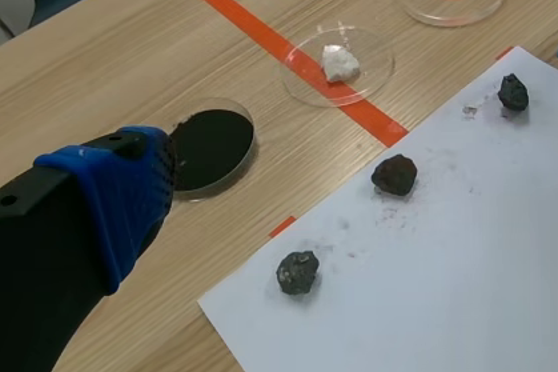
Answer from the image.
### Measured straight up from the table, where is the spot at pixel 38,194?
It's 9 inches up.

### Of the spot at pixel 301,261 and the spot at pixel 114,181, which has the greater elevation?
The spot at pixel 114,181 is higher.

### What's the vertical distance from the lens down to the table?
The camera is at 11 inches.

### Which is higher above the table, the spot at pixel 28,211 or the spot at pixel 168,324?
It's the spot at pixel 28,211.

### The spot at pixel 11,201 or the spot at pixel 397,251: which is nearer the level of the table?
The spot at pixel 397,251 is lower.

